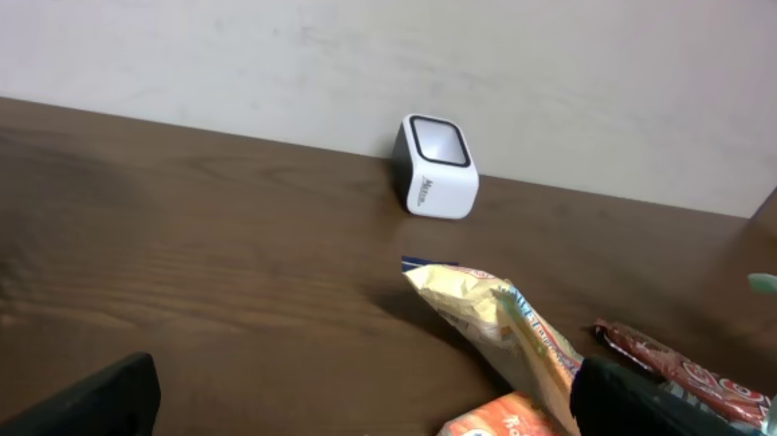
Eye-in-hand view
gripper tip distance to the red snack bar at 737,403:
42.6 cm.
